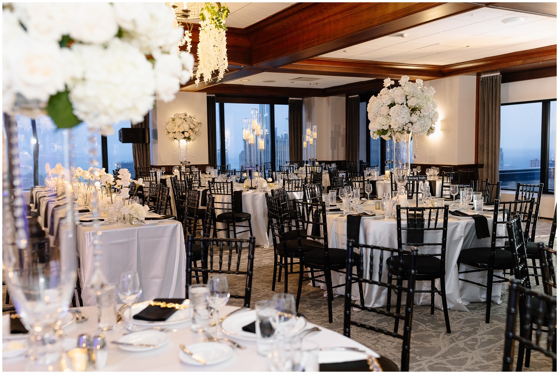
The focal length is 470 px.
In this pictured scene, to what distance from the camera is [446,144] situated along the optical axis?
38.0 feet

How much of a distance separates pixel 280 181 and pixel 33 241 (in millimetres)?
7190

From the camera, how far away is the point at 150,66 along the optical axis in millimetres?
1216

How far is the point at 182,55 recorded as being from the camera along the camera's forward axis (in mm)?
1331

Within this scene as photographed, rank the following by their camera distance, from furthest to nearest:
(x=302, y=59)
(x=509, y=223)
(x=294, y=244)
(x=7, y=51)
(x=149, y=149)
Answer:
(x=149, y=149) > (x=302, y=59) > (x=294, y=244) > (x=509, y=223) > (x=7, y=51)

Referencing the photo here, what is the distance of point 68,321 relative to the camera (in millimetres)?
1877

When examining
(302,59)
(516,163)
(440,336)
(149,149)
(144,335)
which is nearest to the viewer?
(144,335)

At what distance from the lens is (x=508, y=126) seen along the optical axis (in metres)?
11.4

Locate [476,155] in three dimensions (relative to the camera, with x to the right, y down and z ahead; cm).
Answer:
(477, -77, 1139)

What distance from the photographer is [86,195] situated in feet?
19.8

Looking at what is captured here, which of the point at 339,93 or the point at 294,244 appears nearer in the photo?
the point at 294,244

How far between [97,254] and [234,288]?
3876 millimetres

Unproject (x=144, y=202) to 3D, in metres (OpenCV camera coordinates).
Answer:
(-2.49, 0.29, 8.66)

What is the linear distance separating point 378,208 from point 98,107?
4.23 meters

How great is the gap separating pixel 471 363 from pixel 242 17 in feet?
20.2

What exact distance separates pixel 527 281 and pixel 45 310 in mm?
3242

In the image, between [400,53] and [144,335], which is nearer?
[144,335]

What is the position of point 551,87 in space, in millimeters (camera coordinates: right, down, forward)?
(5873, -2157, 10180)

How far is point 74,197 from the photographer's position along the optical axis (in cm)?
590

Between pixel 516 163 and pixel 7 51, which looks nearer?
pixel 7 51

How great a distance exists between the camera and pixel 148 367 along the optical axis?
60.9 inches

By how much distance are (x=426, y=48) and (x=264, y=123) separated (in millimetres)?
7883

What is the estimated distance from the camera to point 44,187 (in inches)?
49.3
